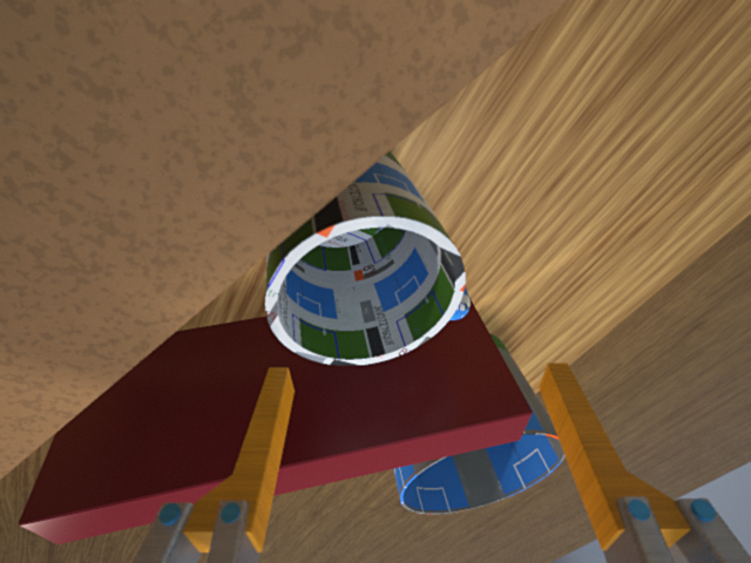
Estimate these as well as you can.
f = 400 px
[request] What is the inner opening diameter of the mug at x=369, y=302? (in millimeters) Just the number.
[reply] 65
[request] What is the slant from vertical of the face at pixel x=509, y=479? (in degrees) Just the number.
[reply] 1
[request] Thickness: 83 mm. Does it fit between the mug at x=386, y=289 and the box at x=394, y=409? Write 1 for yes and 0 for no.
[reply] 0
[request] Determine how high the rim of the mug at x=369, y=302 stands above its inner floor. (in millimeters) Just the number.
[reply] 75
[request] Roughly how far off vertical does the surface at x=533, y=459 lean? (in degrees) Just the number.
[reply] 1
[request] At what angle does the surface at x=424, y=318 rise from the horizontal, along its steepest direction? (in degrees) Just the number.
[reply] 89
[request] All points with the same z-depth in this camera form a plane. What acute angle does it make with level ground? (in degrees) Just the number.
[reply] 43
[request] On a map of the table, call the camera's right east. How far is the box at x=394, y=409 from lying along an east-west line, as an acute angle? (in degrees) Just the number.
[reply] 2
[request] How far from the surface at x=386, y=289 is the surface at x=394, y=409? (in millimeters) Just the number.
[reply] 62
